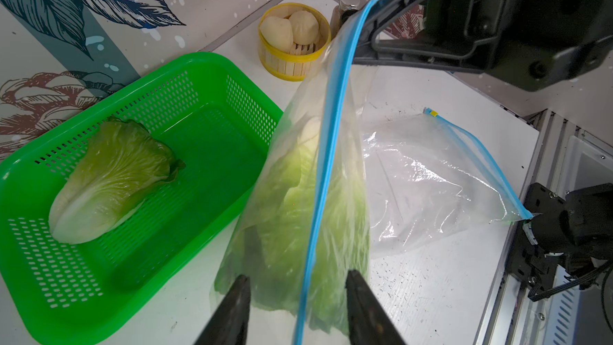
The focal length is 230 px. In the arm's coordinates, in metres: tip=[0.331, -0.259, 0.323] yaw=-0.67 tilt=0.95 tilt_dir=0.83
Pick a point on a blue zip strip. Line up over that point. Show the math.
Blue zip strip: pixel (337, 83)
Spot straight below the gripper: (277, 280)
Gap right in the image ~ 0.017 m
Gap up in the image ~ 0.073 m
Image right, in the arm's axes = (cos(yaw), sin(yaw)) = (cos(-0.67), sin(-0.67)) = (0.784, -0.621)
Image up, in the arm's axes = (-sin(yaw), cos(yaw)) = (0.621, 0.784)
Move = gap right * image right + gap up * image up = 0.017 * (0.784, -0.621) + 0.073 * (0.621, 0.784) = (0.059, 0.047) m
New position = tip + move = (0.331, -0.259) + (0.059, 0.047) = (0.390, -0.212) m
Distance to move = sqrt(0.059**2 + 0.047**2) = 0.075 m
Already lined up (within 0.02 m)? 0.075 >= 0.02, so no
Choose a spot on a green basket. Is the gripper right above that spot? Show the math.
Green basket: pixel (79, 289)
Spot straight below the gripper: (277, 280)
Gap right in the image ~ -0.259 m
Gap up in the image ~ -0.008 m
Image right, in the arm's axes = (cos(yaw), sin(yaw)) = (cos(-0.67), sin(-0.67)) = (0.784, -0.621)
Image up, in the arm's axes = (-sin(yaw), cos(yaw)) = (0.621, 0.784)
Move = gap right * image right + gap up * image up = -0.259 * (0.784, -0.621) + (-0.008) * (0.621, 0.784) = (-0.208, 0.155) m
New position = tip + move = (0.331, -0.259) + (-0.208, 0.155) = (0.123, -0.104) m
Distance to move = sqrt((-0.208)**2 + 0.155**2) = 0.259 m
Lined up (within 0.02 m)? 0.259 >= 0.02, so no
